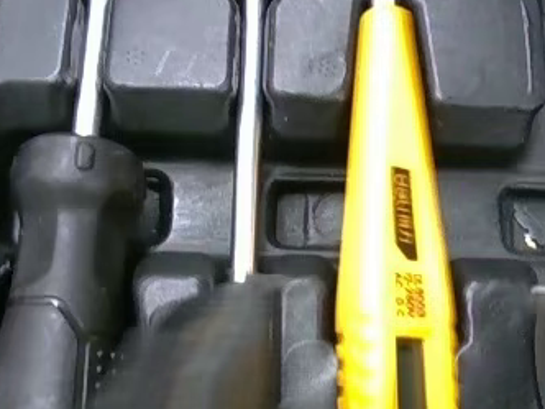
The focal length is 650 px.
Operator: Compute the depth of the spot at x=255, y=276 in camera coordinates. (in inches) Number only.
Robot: 3.9
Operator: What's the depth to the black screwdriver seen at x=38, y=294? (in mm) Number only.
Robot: 97
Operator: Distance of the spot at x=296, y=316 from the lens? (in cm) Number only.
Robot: 9.8
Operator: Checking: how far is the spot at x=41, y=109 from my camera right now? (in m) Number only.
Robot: 0.114
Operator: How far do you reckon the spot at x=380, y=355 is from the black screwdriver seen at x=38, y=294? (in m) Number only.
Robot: 0.051
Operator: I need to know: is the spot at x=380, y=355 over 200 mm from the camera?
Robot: no
